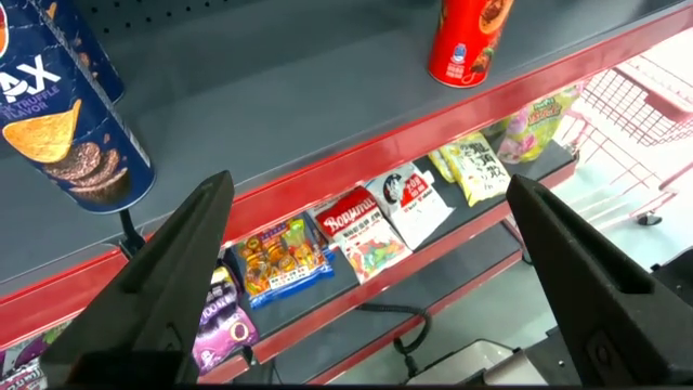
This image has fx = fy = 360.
The Euclidean distance from the surface at (538,302) to the surface at (240,85) measures 1.25 metres.
From the lens, the surface at (470,93) is about 0.38 metres away.
The nearer to the camera, of the surface at (329,55) and the surface at (538,302), is the surface at (329,55).
Between the surface at (329,55) and the surface at (584,302), the distance is 0.39 metres.
In terms of distance to the camera, between the surface at (240,85) and the surface at (584,302) the larger belongs to the surface at (240,85).
From where the picture was taken, the surface at (521,56) is about 0.42 metres away.
The surface at (396,134) is at a depth of 0.35 metres.
The distance from the surface at (521,56) to the surface at (396,134) is 0.20 metres.
